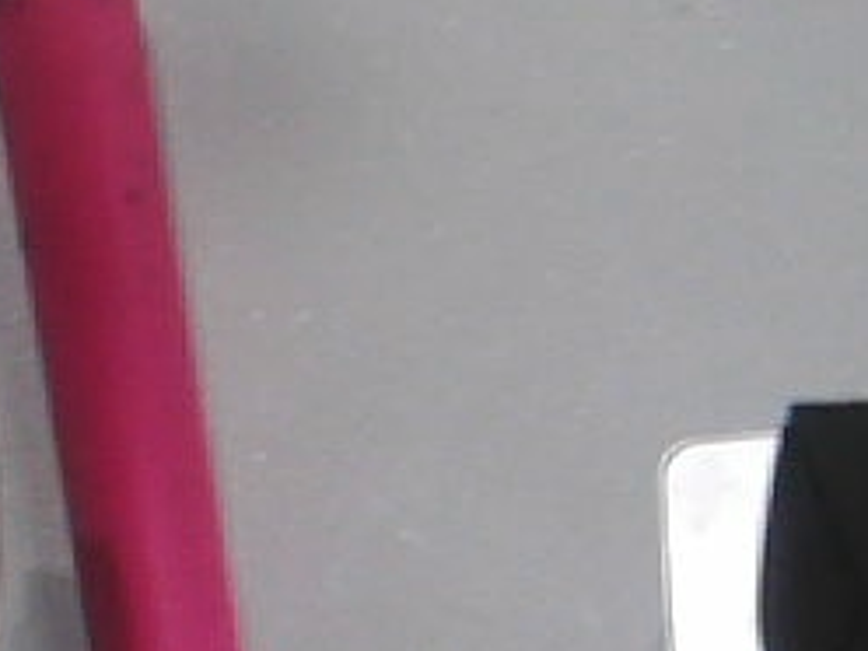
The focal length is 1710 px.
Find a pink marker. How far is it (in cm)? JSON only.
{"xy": [75, 92], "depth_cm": 16.3}
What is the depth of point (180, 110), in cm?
18.1
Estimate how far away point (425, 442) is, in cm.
18.7
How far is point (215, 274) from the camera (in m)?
0.18
